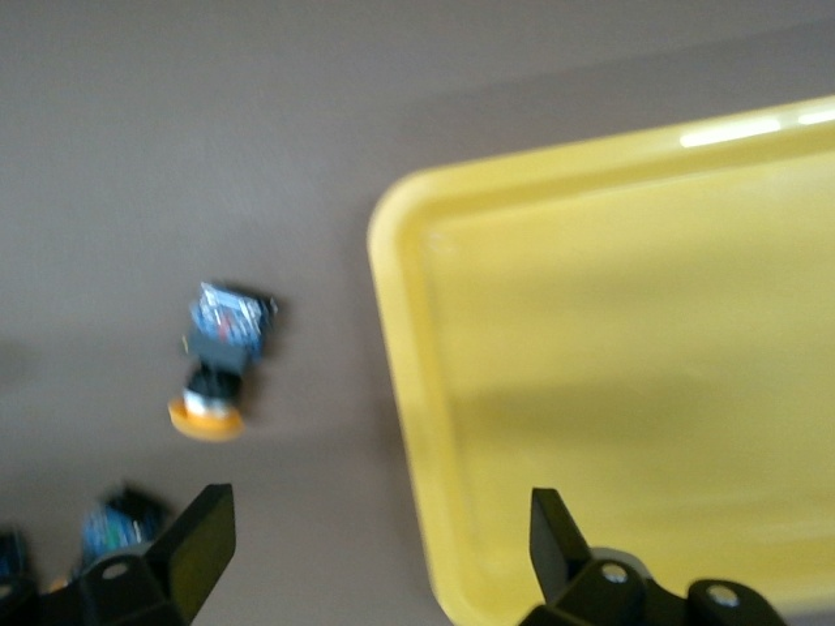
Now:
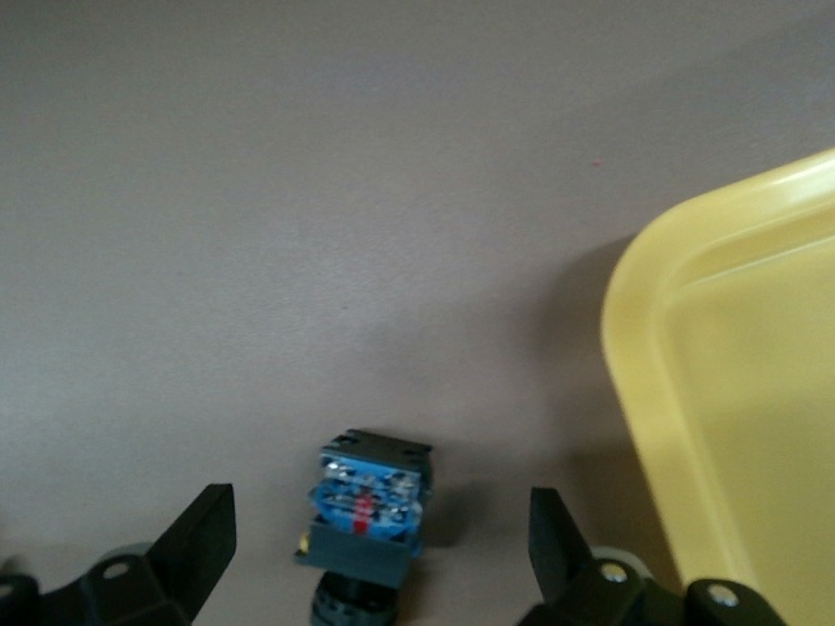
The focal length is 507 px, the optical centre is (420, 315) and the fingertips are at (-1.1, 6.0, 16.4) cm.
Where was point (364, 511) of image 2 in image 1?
[225, 328]
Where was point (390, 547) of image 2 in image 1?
[239, 351]
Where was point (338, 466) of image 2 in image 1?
[211, 297]
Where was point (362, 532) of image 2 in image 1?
[222, 341]
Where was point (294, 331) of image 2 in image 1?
[194, 212]
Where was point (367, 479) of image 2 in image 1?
[228, 308]
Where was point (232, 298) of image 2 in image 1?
[154, 186]
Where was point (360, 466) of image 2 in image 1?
[225, 299]
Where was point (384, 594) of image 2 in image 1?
[233, 379]
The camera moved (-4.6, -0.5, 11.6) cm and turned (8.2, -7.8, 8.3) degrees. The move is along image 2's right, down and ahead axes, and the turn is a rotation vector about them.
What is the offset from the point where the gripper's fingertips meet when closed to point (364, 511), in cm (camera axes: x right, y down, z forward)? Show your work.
Same point in image 1: (225, 328)
Lens distortion: small
Without the rotation = (225, 328) rotated by (-8.2, 7.8, -8.3) degrees = (307, 422)
Disparity in y = 422 - 511 = -89 px
Pixels from centre = 422 - 315 = 107 px
Depth = (focal length × move down - pixels from centre × move ahead) / disparity = (507 × (-0.5) - 107 × 11.6) / (-89) = (-253.5 - 1241.2) / (-89) = -1494.7 / (-89) = 16.8 cm
Right of the camera = (x - centre x) × depth / focal length = (364 - 420) × 16.8 / 507 = -1.9 cm
Down from the camera = (y - centre y) × depth / focal length = (511 - 315) × 16.8 / 507 = 6.5 cm
From the fingertips = (right, down, depth) - fingertips = (-1.9, 6.5, 16.8) - (-1.1, 6.0, 16.4) = (-0.8, 0.5, 0.4) cm
Between the fingers? yes
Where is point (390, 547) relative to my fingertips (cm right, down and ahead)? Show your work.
Same point in image 1: (239, 351)
Lens distortion: small
Without the rotation = (239, 351) rotated by (-8.2, 7.8, -8.3) degrees = (322, 443)
Disparity in y = 443 - 547 = -104 px
Pixels from centre = 443 - 315 = 128 px
Depth = (focal length × move down - pixels from centre × move ahead) / disparity = (507 × (-0.5) - 128 × 11.6) / (-104) = (-253.5 - 1484.8) / (-104) = -1738.3 / (-104) = 16.7 cm
Right of the camera = (x - centre x) × depth / focal length = (390 - 420) × 16.7 / 507 = -1.0 cm
Down from the camera = (y - centre y) × depth / focal length = (547 - 315) × 16.7 / 507 = 7.6 cm
From the fingertips = (right, down, depth) - fingertips = (-1.0, 7.6, 16.7) - (-1.1, 6.0, 16.4) = (0.1, 1.6, 0.3) cm
Between the fingers? maybe
